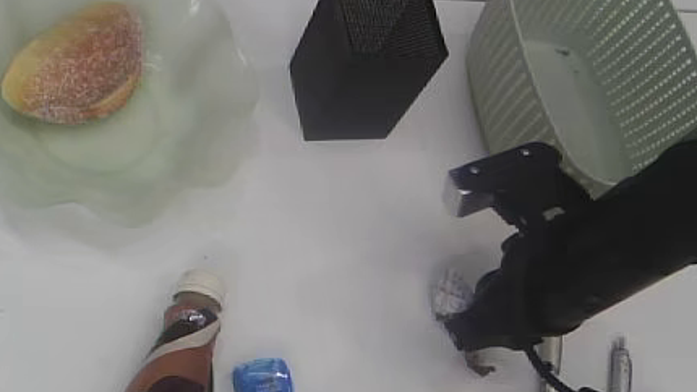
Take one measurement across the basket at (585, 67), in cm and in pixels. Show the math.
Physical size ≈ 17.9 cm
Edges: (480, 124), (672, 5)
Size in pixels = √((672 − 480)² + (124 − 5)²) = 226 px
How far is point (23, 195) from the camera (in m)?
0.515
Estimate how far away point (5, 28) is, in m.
0.557
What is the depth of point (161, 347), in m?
0.490
